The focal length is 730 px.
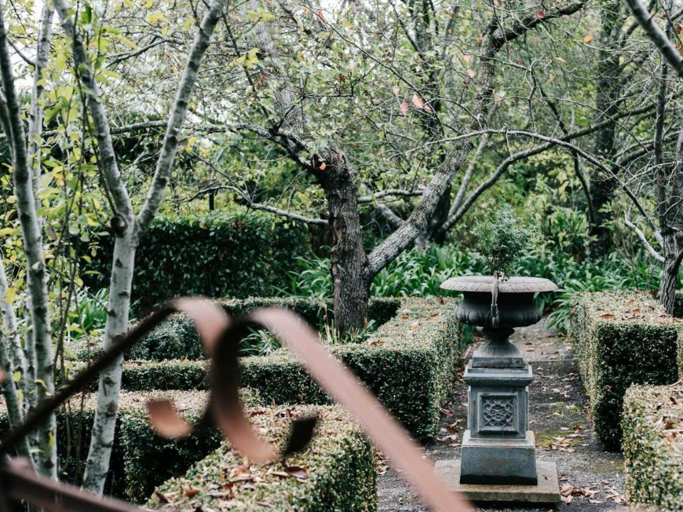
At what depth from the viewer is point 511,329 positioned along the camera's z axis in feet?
20.3

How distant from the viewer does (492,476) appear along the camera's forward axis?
5.96 meters

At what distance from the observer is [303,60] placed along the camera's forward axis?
22.0 feet

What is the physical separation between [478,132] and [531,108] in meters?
0.78

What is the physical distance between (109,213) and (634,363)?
5.66m

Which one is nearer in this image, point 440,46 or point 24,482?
point 24,482

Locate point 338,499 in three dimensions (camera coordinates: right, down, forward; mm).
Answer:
(-13, 1229, 3671)

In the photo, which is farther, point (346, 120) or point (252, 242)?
point (252, 242)

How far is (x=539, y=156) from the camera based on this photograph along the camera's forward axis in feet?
43.7

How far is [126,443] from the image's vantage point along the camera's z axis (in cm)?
486

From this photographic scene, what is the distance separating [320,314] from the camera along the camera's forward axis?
10.3 metres

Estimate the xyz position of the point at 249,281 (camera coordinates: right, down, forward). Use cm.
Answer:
(-150, 41, 1187)

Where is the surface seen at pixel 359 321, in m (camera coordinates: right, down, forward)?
(0.23, 0.82, 9.12)

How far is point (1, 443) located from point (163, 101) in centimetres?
786

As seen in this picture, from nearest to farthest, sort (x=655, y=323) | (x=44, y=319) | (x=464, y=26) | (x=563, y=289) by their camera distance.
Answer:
(x=44, y=319) < (x=655, y=323) < (x=464, y=26) < (x=563, y=289)

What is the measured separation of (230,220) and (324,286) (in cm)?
187

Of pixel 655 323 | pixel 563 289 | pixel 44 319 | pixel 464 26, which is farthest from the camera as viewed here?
pixel 563 289

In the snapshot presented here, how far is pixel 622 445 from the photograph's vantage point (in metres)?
4.97

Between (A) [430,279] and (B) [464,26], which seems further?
(A) [430,279]

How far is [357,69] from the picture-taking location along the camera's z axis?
6.85m

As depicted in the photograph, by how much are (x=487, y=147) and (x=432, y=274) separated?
240 centimetres

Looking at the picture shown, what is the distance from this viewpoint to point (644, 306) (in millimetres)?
8177

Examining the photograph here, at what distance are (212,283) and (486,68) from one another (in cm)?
579
